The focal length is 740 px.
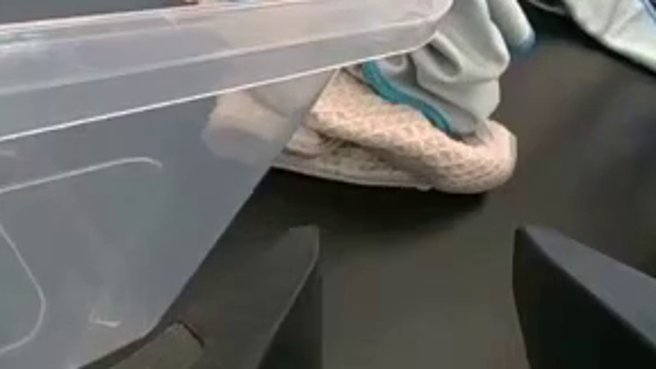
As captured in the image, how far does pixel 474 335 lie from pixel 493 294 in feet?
0.095

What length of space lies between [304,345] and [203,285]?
0.601 ft

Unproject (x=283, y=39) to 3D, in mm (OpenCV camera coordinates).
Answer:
(-7, -24, 123)

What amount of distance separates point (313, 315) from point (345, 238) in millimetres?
221

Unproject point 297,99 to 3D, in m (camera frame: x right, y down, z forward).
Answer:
(-0.007, -0.021, 0.181)

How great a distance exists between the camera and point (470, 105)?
0.343 meters

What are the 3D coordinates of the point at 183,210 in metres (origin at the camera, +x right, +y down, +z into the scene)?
(-0.038, 0.007, 0.200)

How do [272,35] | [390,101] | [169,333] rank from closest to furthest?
[169,333]
[272,35]
[390,101]

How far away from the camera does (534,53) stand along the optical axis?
21.35 inches

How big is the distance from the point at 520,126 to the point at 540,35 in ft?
0.491

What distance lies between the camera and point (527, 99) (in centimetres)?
48.6

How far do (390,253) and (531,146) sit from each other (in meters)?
0.163

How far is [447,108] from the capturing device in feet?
1.114

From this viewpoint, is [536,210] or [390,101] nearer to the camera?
[390,101]

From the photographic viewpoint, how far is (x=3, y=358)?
189mm

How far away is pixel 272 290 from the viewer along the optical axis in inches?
3.20

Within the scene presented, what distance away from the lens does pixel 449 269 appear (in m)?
0.336

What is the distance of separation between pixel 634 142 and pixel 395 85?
0.261 meters

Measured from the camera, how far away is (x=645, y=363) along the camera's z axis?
0.224ft

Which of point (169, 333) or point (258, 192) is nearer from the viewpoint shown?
point (169, 333)

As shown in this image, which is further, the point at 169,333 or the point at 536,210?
the point at 536,210

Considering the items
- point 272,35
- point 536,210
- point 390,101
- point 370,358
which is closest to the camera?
point 272,35

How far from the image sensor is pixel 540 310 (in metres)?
0.094
